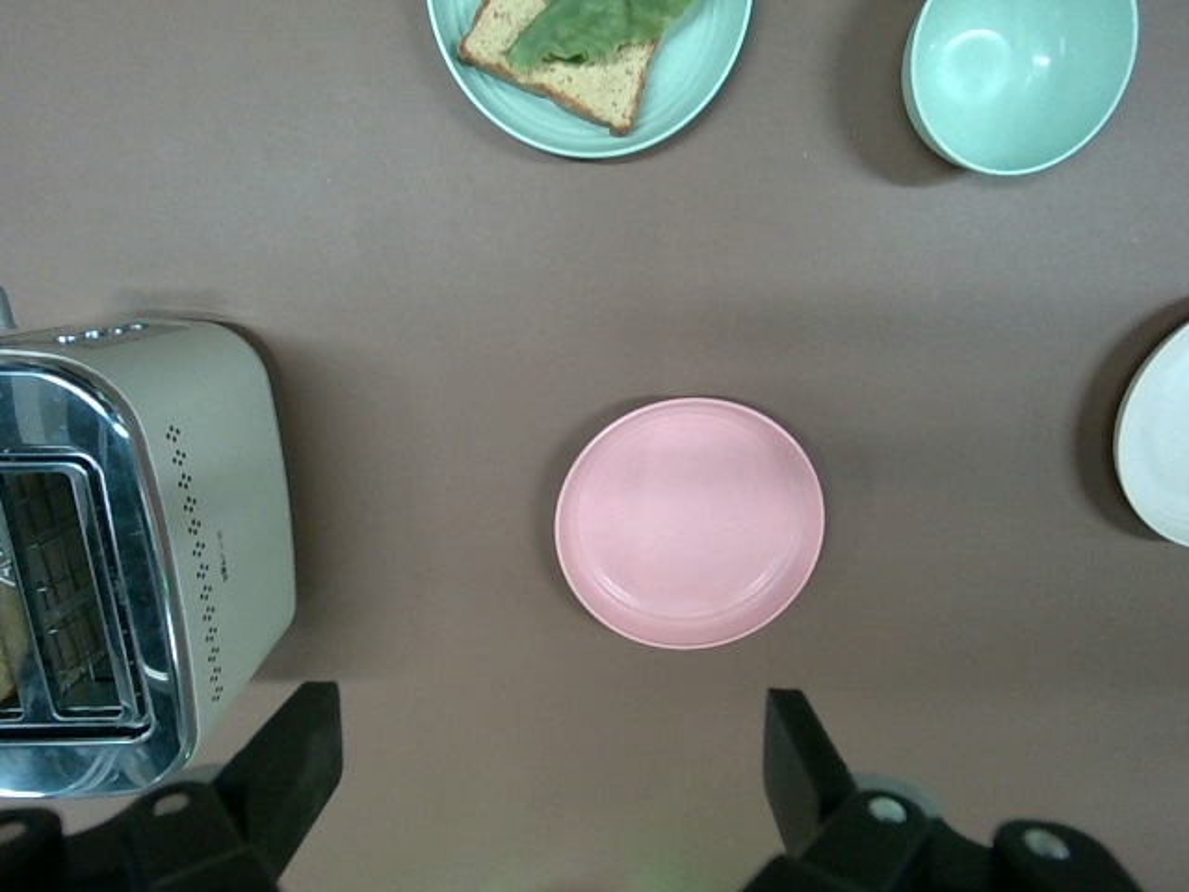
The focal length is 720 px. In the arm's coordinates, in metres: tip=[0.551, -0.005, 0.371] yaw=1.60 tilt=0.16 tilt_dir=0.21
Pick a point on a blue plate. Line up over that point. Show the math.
Blue plate: at (695, 56)
Where the gripper would land: (570, 416)
Gap right in the picture: about 0.087 m
Gap up in the picture: about 0.235 m
Picture right, in the arm's axes = (cos(yaw), sin(yaw)) = (cos(1.60), sin(1.60)) = (-0.029, 1.000)
Picture up, in the arm's axes = (-sin(yaw), cos(yaw)) = (-1.000, -0.029)
Move = gap right * picture right + gap up * picture up = 0.087 * (-0.029, 1.000) + 0.235 * (-1.000, -0.029) = (-0.238, 0.080) m
New position = tip + move = (0.551, -0.005) + (-0.238, 0.080) = (0.313, 0.075) m
Distance to move = sqrt((-0.238)^2 + 0.080^2) = 0.251 m
Lined up before the move (within 0.02 m)? 0.251 >= 0.02, so no
